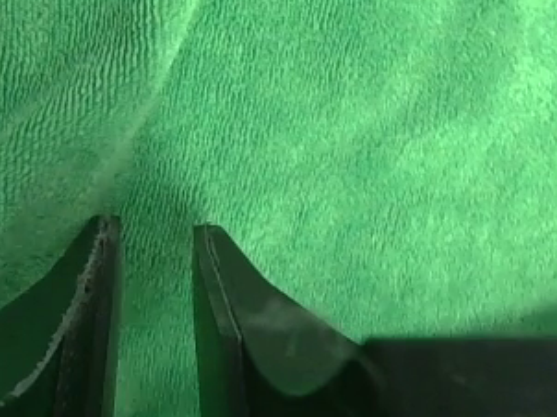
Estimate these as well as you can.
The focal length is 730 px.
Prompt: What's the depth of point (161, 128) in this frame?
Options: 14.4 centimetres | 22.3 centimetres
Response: 14.4 centimetres

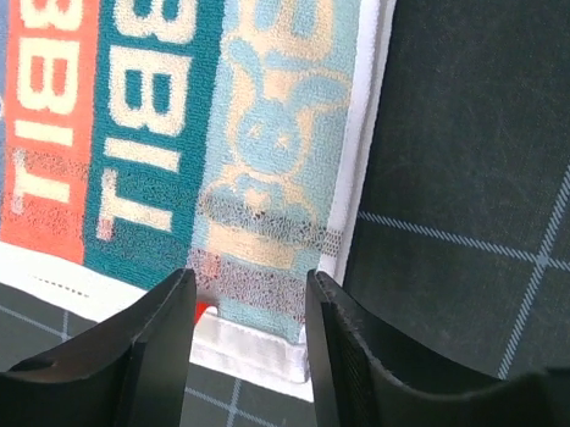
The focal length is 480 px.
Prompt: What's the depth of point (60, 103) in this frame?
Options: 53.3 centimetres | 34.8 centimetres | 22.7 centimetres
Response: 22.7 centimetres

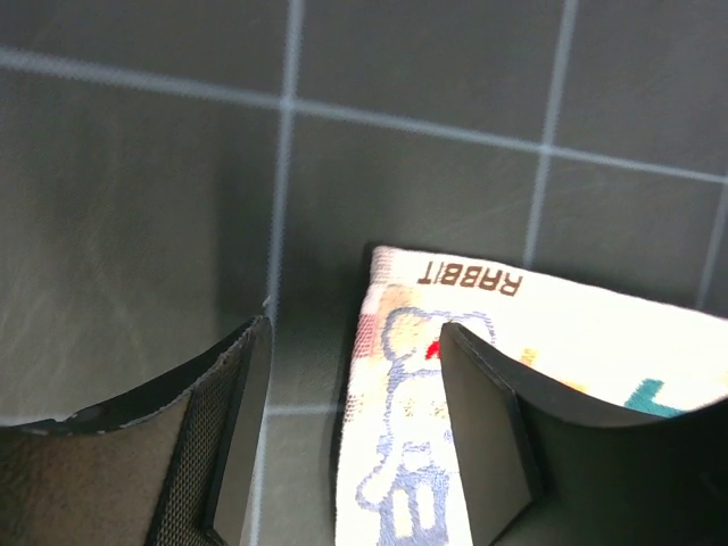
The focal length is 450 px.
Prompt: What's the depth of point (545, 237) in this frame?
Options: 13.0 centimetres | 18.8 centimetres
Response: 18.8 centimetres

